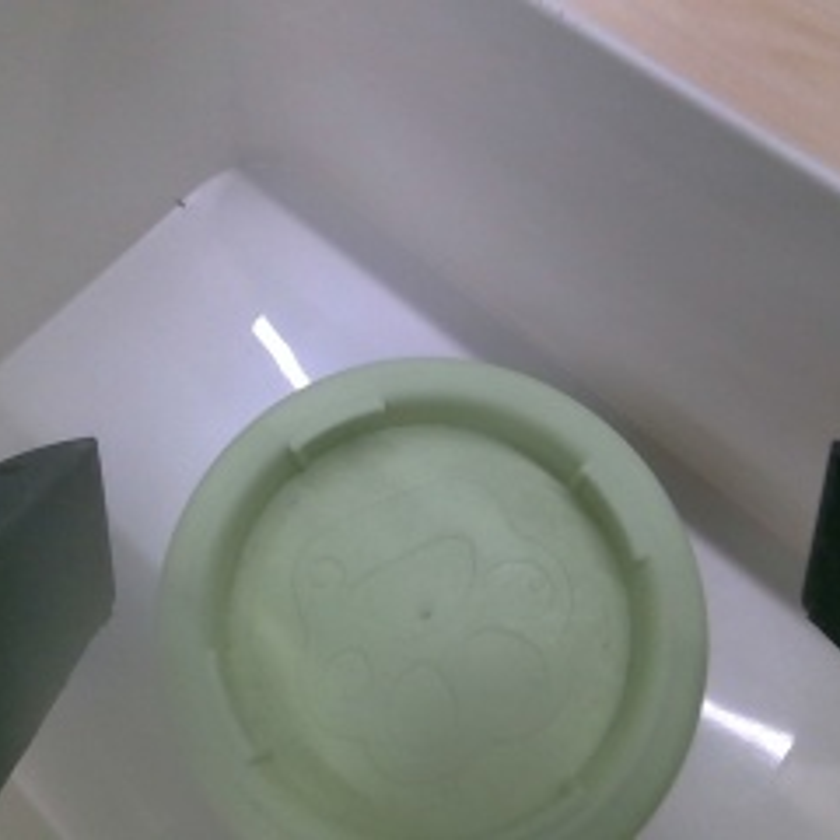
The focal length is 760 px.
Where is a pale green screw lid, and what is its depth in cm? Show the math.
Pixel: (435, 628)
Edges: (162, 600), (701, 600)
Span in pixels = 701 - 162 = 539 px
True span ≈ 7.9 cm
Distance from the camera = focal length · true span / span in pixels = 760 · 7.9 / 539 = 11.1 cm
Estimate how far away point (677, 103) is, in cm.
11.6
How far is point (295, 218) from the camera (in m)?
0.218
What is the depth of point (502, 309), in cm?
19.5
